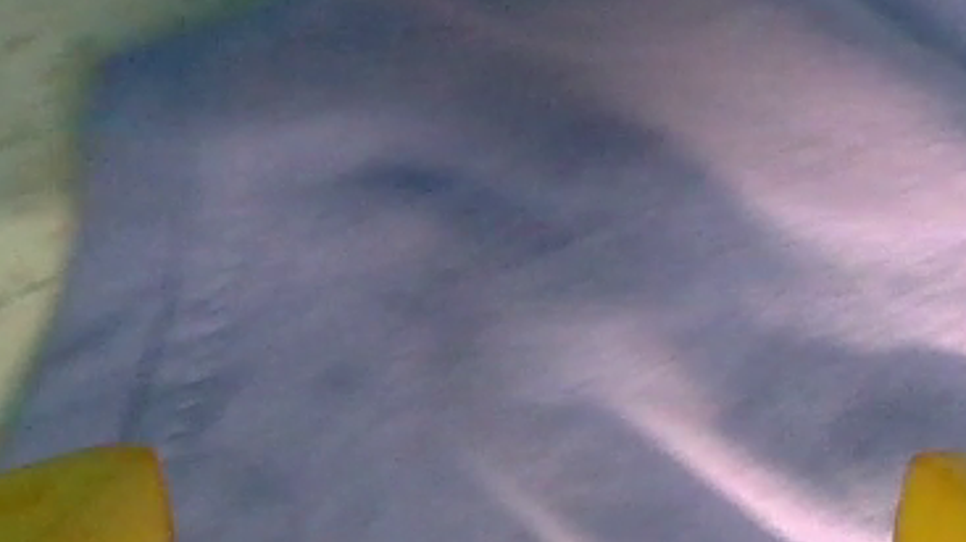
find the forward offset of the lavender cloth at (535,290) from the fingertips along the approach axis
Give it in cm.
4.4 cm

